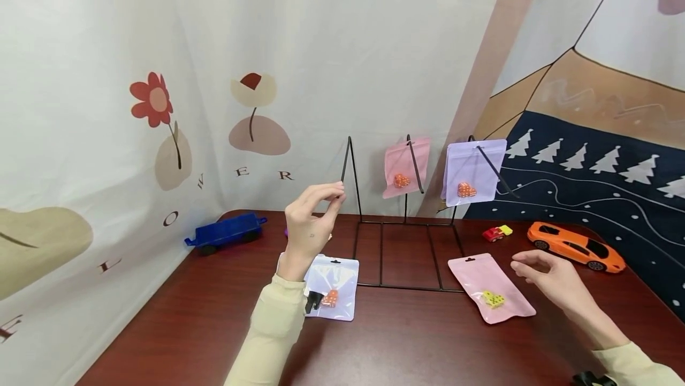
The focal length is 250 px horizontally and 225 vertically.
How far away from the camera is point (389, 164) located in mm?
504

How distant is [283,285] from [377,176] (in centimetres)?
36.1

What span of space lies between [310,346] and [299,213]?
28.5 cm

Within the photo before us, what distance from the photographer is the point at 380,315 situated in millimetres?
473

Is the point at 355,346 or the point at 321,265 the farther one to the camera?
the point at 321,265

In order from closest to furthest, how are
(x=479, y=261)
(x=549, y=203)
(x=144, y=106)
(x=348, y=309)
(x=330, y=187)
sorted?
(x=330, y=187), (x=144, y=106), (x=348, y=309), (x=479, y=261), (x=549, y=203)

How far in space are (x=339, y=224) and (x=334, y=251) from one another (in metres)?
0.105

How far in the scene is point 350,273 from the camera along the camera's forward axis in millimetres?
537

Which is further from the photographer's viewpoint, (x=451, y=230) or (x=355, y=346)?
(x=451, y=230)

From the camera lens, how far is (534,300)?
479 mm

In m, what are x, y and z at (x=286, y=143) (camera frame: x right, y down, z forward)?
(-0.153, -0.126, 0.587)

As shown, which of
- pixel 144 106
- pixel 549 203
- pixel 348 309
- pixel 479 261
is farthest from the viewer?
pixel 549 203

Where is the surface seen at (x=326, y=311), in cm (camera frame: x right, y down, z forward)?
(-4.9, 25.0, 47.7)

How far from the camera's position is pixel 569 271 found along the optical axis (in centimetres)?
38.6

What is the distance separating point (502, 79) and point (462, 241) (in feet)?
1.300

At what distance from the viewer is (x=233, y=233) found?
631 mm

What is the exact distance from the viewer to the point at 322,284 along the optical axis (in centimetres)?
51.4

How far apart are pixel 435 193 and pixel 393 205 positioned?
11.7 cm

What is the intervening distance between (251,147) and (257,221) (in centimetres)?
21.1

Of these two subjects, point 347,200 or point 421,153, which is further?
point 347,200

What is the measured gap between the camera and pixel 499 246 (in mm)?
605

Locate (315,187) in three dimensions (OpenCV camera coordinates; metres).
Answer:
(-0.051, -0.008, 0.352)

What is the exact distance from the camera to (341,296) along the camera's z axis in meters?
0.497
